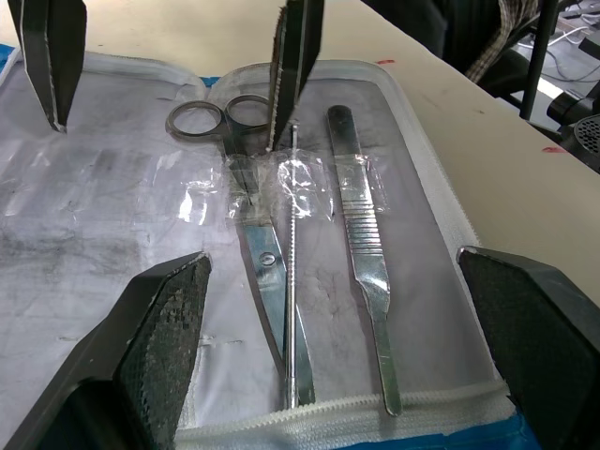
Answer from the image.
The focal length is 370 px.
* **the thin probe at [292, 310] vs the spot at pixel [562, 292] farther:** thin probe at [292, 310]
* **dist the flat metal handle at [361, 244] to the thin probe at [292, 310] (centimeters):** 2.9
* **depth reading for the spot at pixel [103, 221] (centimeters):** 11.0
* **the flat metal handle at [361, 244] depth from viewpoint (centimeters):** 10.8
